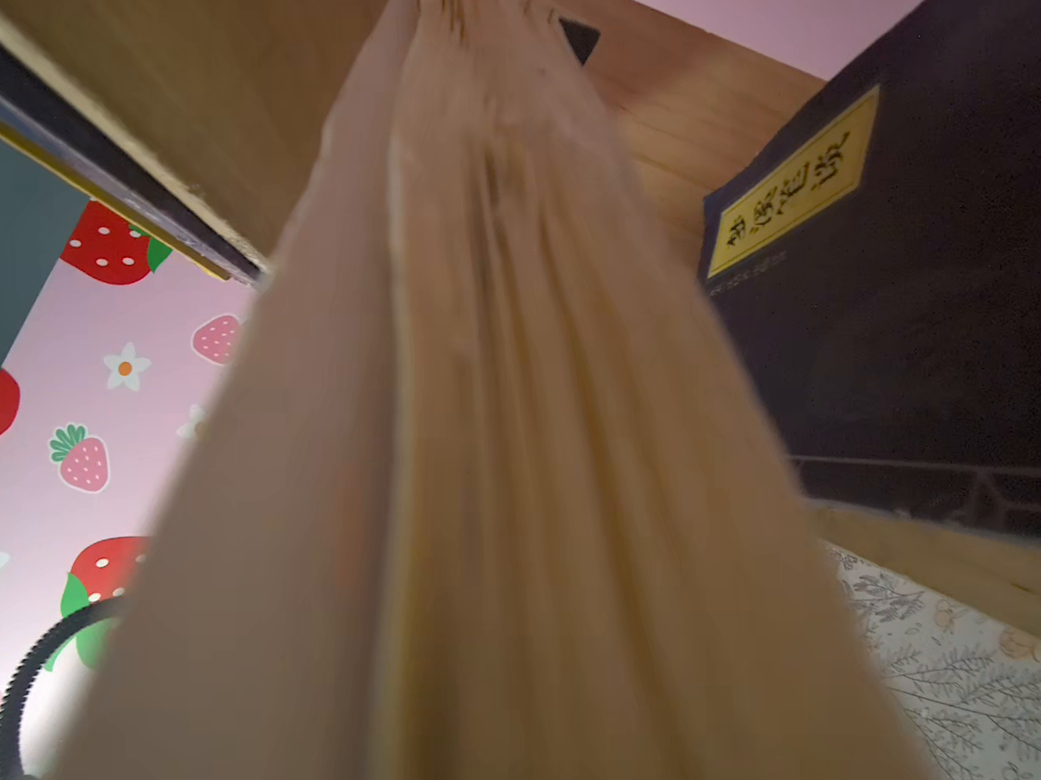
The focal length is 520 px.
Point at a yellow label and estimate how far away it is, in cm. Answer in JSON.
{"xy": [817, 175], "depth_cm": 17.1}
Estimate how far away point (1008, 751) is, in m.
0.270
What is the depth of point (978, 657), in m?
0.301
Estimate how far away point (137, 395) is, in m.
0.705
